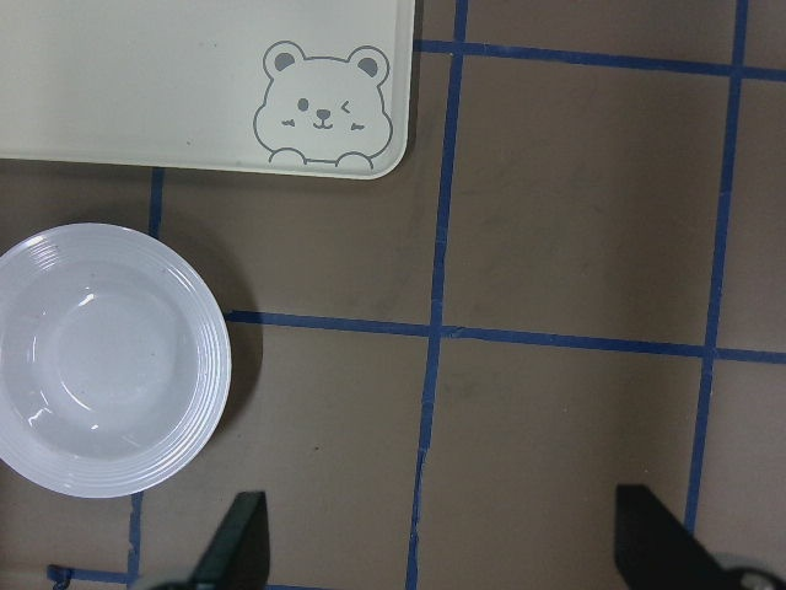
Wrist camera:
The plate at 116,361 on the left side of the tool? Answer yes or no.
yes

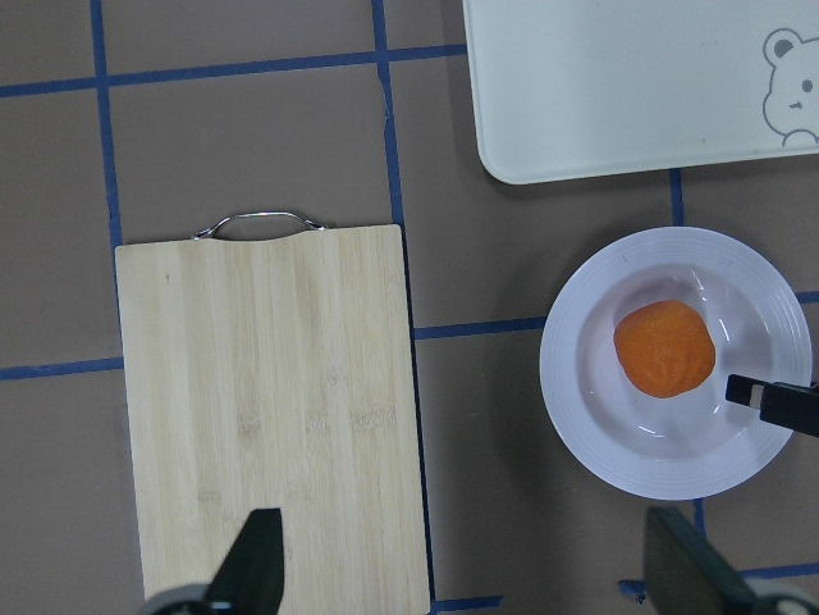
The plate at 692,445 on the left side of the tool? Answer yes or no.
no

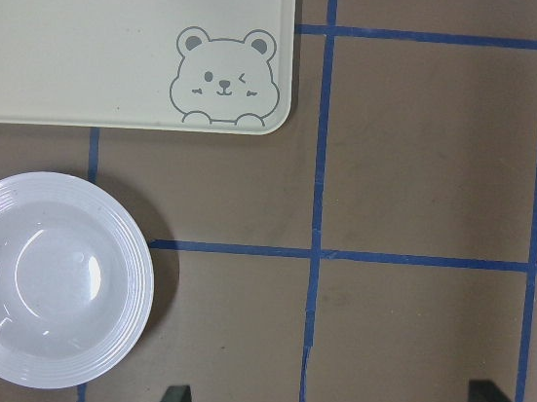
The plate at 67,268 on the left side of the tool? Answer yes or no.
yes

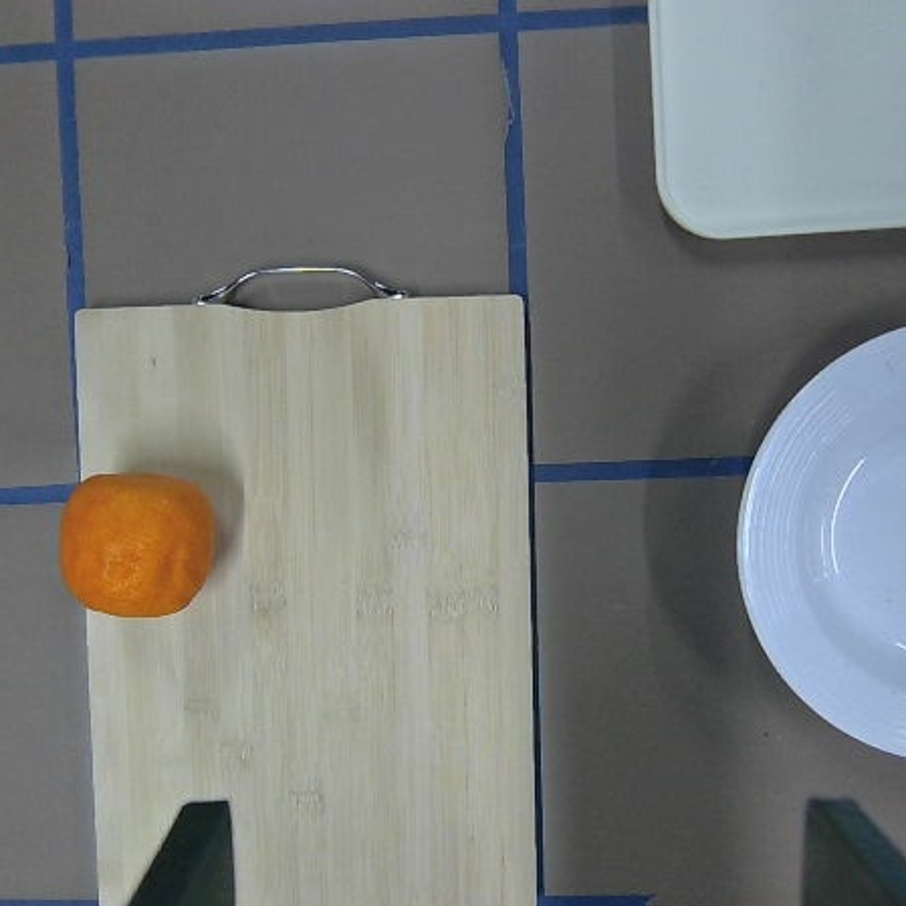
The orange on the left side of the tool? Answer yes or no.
yes

